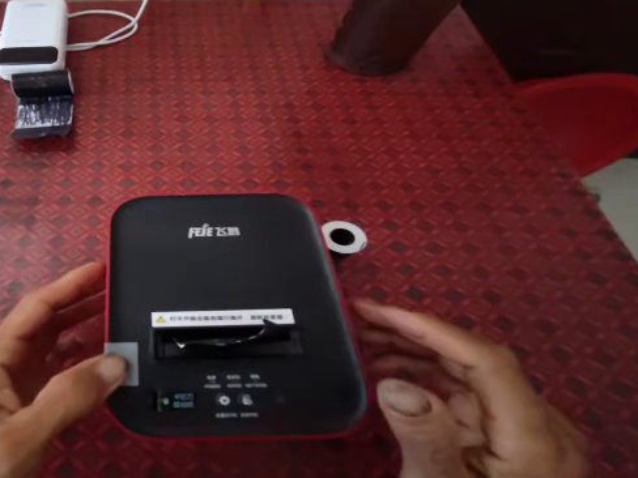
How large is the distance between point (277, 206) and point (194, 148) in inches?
6.54

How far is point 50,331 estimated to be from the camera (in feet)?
0.719

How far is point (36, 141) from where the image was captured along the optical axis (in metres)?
0.327

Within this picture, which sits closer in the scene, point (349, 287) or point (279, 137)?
point (349, 287)

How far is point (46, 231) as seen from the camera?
0.294 m

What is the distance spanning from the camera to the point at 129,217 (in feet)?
0.726

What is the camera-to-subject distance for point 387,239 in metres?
0.397

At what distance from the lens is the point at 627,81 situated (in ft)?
4.039

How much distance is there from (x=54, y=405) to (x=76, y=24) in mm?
531

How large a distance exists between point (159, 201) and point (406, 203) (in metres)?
0.247

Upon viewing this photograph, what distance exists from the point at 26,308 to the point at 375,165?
34.3 cm

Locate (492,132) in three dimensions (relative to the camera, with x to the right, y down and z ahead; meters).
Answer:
(0.154, -0.140, 0.496)

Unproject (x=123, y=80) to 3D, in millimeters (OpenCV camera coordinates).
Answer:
(-193, -223, 391)

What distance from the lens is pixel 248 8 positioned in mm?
493

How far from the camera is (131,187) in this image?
0.336m

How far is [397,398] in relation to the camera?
200 mm

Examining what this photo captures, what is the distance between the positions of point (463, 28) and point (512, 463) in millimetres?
574

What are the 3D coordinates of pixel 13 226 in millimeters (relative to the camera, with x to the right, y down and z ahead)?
(-241, -9, 286)

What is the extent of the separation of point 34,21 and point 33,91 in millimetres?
121
